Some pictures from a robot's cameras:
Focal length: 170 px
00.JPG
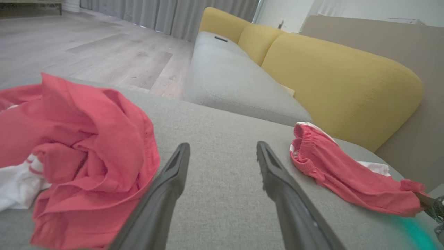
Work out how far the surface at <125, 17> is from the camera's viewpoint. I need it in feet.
10
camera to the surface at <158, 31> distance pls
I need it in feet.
10
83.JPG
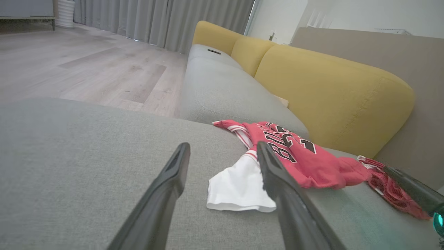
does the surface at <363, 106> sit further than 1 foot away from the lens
yes
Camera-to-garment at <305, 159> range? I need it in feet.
1
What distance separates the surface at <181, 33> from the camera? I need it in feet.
11
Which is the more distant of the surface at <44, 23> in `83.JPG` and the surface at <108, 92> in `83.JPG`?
surface at <44, 23> in `83.JPG`
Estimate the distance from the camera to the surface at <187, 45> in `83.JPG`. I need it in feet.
11
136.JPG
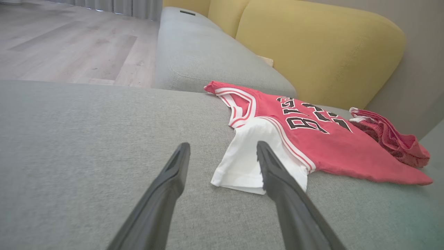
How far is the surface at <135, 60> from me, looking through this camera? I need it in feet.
4
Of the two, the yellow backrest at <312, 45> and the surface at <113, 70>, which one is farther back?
surface at <113, 70>
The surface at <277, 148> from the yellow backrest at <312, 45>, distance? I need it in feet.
2
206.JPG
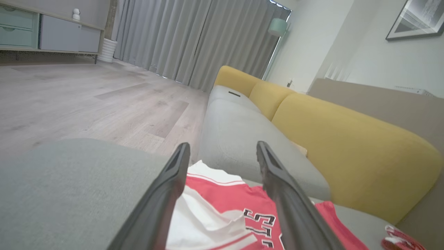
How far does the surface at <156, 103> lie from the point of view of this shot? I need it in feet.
6
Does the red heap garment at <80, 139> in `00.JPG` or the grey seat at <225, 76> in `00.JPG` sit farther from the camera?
grey seat
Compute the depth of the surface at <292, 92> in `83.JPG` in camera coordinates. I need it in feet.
3
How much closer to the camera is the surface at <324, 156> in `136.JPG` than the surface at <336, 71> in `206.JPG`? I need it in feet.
5
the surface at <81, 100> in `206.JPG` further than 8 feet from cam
no
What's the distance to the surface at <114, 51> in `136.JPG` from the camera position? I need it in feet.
5
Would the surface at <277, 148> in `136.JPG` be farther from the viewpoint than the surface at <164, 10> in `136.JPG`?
no
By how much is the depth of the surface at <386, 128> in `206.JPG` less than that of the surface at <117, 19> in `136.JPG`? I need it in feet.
6
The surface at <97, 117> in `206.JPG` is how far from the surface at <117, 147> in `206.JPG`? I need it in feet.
3
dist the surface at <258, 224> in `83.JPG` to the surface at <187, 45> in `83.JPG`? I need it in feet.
12
